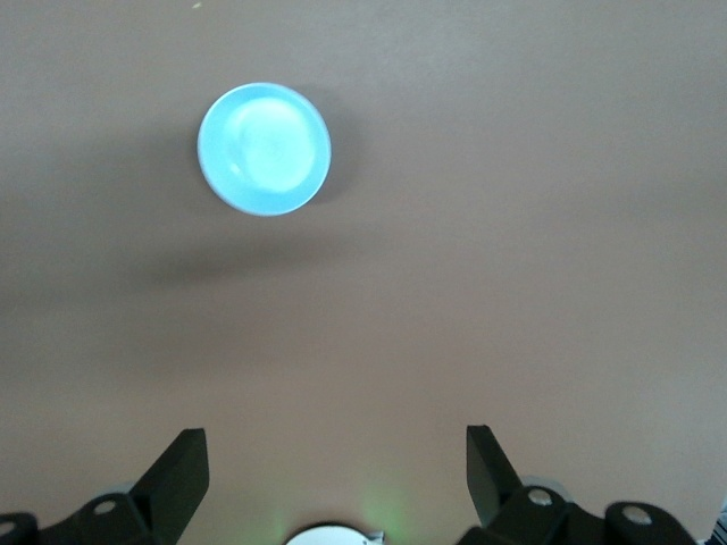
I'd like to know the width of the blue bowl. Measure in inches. 4.9
